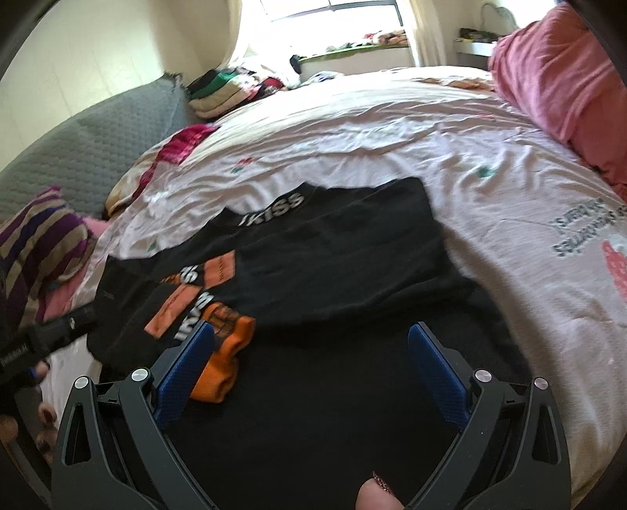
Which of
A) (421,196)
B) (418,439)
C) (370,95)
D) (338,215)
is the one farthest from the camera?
(370,95)

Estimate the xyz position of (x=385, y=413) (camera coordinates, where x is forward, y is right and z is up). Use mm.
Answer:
(121, 45, -96)

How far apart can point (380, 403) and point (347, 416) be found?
22 mm

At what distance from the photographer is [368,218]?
0.800 feet

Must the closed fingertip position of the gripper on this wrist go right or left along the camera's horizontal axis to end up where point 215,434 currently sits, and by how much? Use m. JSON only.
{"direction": "left", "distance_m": 0.072}

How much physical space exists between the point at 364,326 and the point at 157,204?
61.9cm

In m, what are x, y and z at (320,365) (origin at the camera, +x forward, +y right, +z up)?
(0.158, 0.006, -0.076)

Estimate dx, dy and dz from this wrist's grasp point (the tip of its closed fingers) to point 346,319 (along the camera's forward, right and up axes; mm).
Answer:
(45, 25, -10)

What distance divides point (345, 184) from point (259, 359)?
263 mm

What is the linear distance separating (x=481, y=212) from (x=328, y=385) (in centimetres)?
22.7

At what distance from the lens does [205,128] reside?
1.03m

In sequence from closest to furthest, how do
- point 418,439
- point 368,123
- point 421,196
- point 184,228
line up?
point 418,439
point 421,196
point 184,228
point 368,123

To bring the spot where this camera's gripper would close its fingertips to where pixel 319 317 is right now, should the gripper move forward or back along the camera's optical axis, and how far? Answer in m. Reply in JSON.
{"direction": "forward", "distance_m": 0.052}

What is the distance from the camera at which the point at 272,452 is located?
11.7 centimetres

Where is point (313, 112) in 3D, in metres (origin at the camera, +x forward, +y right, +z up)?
(0.701, 0.007, 0.486)

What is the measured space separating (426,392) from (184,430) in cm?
18.3

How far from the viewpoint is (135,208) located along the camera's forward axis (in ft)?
1.90

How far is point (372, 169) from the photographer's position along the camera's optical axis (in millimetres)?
336

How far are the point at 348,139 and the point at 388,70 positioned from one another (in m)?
1.30

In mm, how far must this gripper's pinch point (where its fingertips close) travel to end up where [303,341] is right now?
54

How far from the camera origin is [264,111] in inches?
41.12

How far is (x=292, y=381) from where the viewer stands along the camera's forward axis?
6.07 inches

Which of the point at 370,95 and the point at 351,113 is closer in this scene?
the point at 351,113

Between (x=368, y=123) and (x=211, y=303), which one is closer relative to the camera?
(x=211, y=303)

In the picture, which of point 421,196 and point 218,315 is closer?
point 218,315

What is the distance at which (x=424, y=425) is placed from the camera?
10.6cm

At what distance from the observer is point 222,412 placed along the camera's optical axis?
0.477ft
